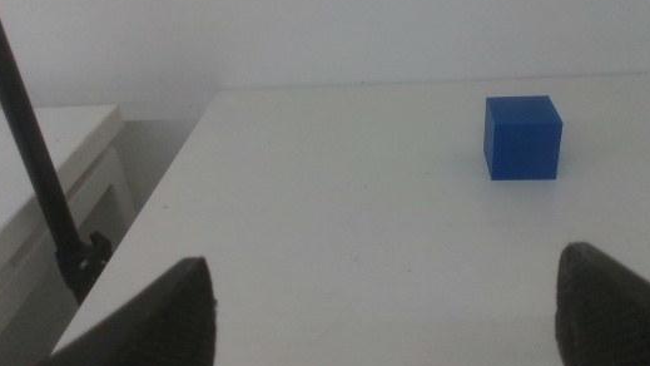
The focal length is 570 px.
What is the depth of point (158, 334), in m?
0.093
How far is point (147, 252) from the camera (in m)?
0.410
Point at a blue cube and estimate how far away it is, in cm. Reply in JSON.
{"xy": [524, 120], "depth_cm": 43.9}
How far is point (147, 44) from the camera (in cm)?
63.5
